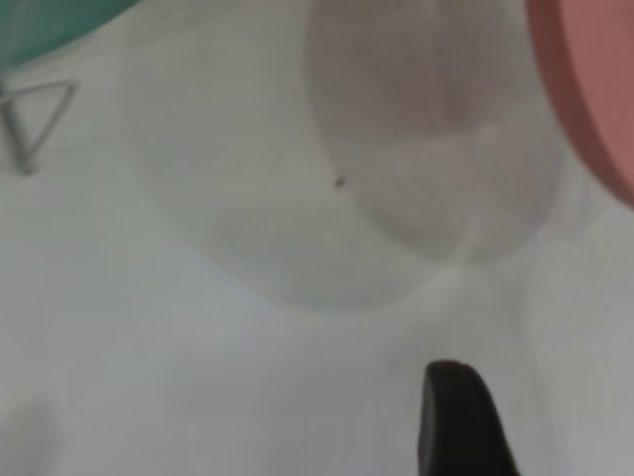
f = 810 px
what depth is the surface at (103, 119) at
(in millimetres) 361 millimetres
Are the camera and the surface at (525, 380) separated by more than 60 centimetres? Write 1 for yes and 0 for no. 0
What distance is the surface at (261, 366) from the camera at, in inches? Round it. 15 inches
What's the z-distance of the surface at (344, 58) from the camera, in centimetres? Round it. 45 centimetres
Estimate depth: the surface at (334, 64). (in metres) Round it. 0.44 metres
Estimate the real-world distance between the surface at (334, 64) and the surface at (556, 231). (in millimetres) 185 millimetres
